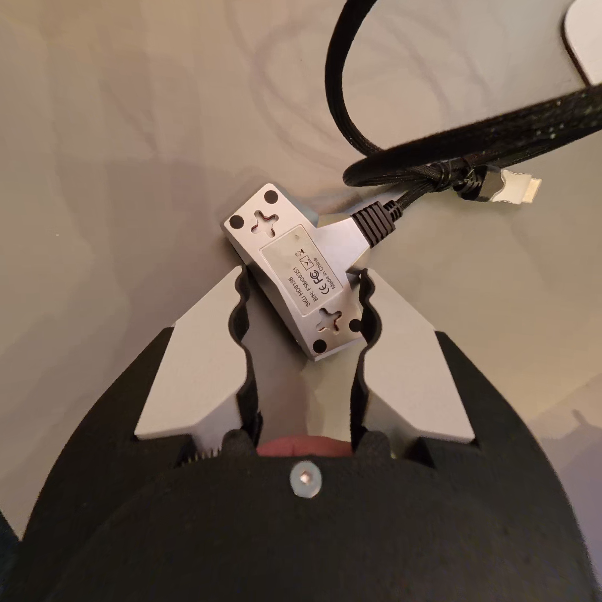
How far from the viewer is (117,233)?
0.483 feet

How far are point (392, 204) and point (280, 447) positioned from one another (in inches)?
5.94

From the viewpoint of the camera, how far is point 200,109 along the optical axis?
157 millimetres

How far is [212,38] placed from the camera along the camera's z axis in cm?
16.1

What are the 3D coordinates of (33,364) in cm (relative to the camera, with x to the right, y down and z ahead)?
(-13.5, 3.2, 13.8)

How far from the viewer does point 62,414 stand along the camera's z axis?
0.453 feet

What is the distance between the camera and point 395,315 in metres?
0.098

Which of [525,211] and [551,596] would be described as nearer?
[551,596]

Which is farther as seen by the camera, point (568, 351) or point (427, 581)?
point (568, 351)

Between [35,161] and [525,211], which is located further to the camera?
[525,211]

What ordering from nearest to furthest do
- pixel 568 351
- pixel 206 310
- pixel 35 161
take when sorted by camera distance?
pixel 206 310 → pixel 35 161 → pixel 568 351

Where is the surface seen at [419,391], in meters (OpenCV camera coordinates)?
(0.032, 0.024, 0.071)

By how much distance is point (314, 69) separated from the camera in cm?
16.8

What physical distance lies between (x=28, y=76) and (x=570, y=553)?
0.272 meters

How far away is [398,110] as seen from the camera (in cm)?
17.4

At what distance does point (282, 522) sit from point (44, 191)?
0.191m

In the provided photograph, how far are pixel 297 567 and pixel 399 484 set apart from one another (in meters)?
0.022

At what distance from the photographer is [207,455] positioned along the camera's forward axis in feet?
0.222

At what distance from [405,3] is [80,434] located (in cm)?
29.0

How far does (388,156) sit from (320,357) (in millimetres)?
96

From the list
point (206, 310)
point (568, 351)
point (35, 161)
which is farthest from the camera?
point (568, 351)

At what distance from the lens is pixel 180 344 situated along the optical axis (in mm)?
86

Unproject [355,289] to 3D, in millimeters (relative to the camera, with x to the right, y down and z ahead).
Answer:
(30, -6, 144)
